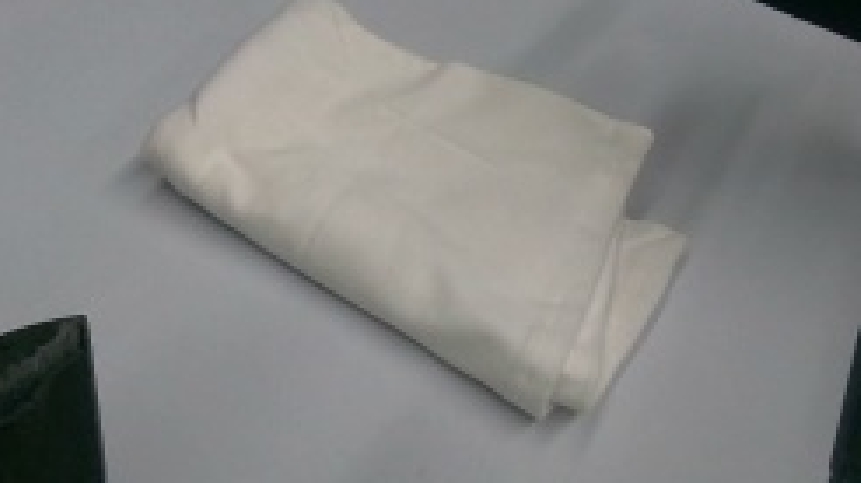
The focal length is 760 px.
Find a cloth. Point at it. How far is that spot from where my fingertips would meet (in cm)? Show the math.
Where the fingertips would meet: at (463, 345), depth ≈ 11.4 cm
Cloth: at (428, 225), depth ≈ 30.2 cm
Forward = object depth - fingertip depth = 30.2 - 11.4 = 18.8 cm
Right of the fingertips ≈ 0.2 cm
Down from the fingertips ≈ -3.5 cm
Total distance = sqrt(forward^2 + right^2 + down^2) = sqrt(18.8^2 + 0.2^2 + (-3.5)^2) = 19.1 cm
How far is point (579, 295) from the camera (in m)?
0.297
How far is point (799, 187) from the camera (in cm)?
40.0
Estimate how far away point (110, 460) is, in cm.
24.4
